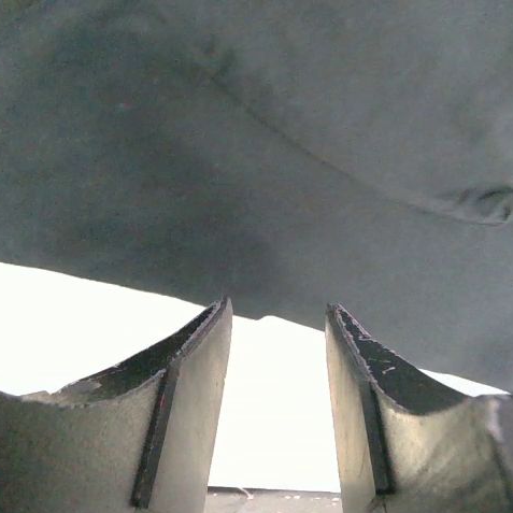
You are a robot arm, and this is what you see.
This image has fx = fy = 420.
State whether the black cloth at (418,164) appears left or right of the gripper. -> Going by the photo, right.
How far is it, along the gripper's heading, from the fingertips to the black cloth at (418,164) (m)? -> Around 0.096 m to go.
